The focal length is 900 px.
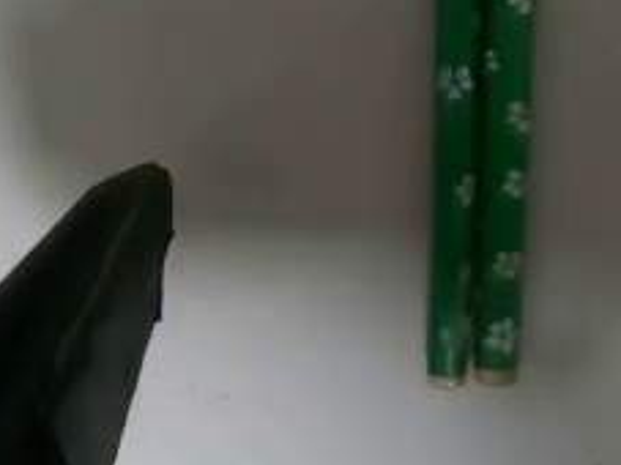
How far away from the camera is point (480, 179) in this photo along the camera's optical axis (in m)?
0.131

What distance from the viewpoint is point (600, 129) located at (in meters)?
0.133

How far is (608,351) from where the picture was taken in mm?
143

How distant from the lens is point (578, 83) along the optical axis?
5.19 inches

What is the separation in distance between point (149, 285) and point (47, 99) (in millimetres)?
42

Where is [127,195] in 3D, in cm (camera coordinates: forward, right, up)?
(11.2, -2.1, 0.5)

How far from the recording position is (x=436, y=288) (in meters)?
0.136

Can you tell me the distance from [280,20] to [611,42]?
0.050 meters

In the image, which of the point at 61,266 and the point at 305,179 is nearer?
the point at 61,266

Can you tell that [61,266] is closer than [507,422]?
Yes

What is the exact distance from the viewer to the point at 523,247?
13.2cm

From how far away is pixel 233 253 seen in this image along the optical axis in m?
0.147

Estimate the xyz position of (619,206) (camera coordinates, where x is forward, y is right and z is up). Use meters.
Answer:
(0.136, 0.049, 0.004)

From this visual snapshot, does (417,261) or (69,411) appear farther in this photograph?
(417,261)

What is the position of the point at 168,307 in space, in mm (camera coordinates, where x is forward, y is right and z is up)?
(150, -22, -12)

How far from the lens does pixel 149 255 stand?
0.380ft

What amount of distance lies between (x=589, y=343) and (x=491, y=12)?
0.057m

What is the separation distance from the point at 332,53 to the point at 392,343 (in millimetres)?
48

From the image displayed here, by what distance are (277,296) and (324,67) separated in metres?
0.038

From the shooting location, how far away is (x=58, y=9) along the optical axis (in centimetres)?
13.8
